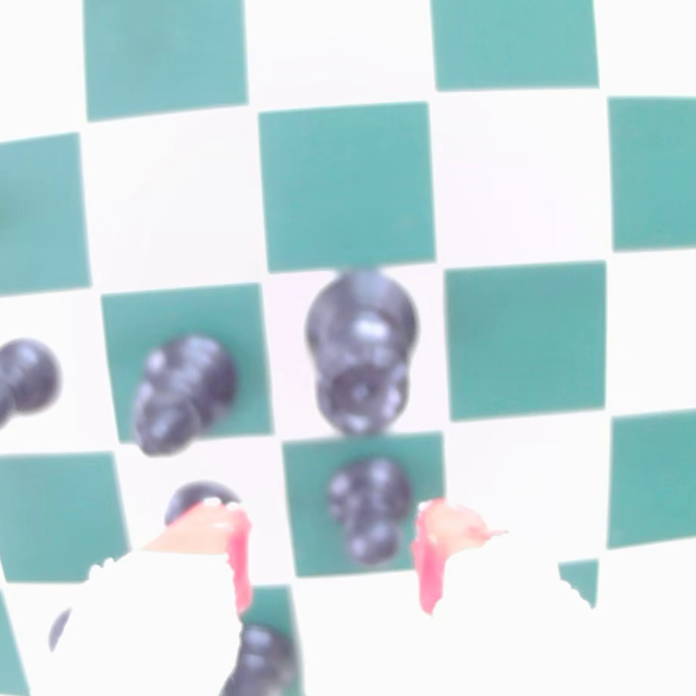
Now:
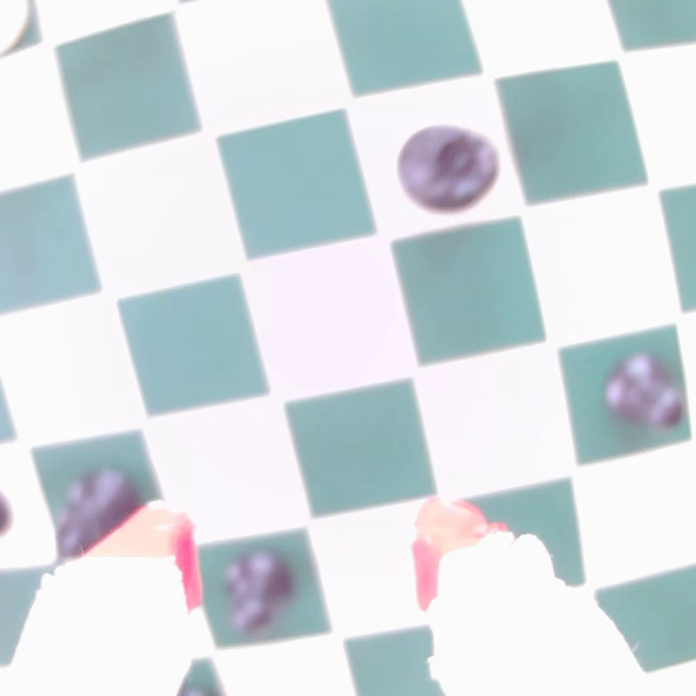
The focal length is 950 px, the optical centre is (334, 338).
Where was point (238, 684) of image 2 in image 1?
[326, 620]
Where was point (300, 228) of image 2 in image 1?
[497, 63]
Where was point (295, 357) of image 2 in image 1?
[469, 218]
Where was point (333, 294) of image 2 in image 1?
[525, 148]
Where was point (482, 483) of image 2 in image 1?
[657, 400]
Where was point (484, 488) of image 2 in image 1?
[658, 406]
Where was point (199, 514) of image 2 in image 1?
[316, 403]
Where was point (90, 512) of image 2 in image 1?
[184, 387]
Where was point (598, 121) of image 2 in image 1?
out of view
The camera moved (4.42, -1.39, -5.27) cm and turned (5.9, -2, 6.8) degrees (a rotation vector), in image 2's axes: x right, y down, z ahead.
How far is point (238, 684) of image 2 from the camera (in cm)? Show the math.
Same point in image 1: (326, 620)
Lens distortion: too large to triangulate
Depth ≈ 26.7 cm
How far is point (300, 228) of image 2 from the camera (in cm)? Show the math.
Same point in image 1: (497, 63)
Lens distortion: too large to triangulate
Depth ≈ 24.7 cm
